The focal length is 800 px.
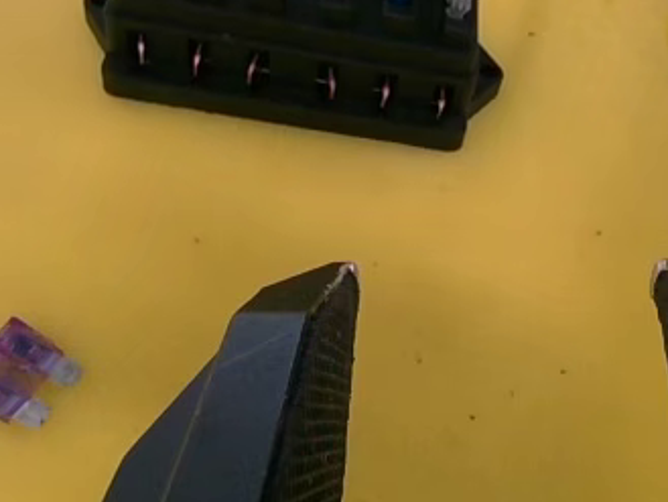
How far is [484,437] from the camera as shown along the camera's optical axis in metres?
0.15

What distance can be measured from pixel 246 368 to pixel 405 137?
0.455 ft

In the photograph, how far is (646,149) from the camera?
0.21 m

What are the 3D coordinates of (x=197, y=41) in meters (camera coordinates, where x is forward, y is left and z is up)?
(0.196, 0.033, 0.051)

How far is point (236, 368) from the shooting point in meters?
0.07

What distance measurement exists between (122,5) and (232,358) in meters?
0.14

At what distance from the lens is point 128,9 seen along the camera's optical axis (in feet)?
0.63

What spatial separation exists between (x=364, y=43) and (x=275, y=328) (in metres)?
0.13

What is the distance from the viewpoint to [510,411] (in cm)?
16.1

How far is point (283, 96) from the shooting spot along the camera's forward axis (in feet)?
0.66

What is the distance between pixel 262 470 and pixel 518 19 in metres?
0.21

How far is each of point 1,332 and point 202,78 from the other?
76 mm

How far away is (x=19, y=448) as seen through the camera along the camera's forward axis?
16.2cm

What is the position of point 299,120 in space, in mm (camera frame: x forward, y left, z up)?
(203, 9, 33)

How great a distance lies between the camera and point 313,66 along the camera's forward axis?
195 millimetres

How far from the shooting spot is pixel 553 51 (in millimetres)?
233

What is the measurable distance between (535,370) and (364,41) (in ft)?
0.28

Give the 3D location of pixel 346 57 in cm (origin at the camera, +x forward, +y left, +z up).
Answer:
(19.2, -0.3, 4.7)
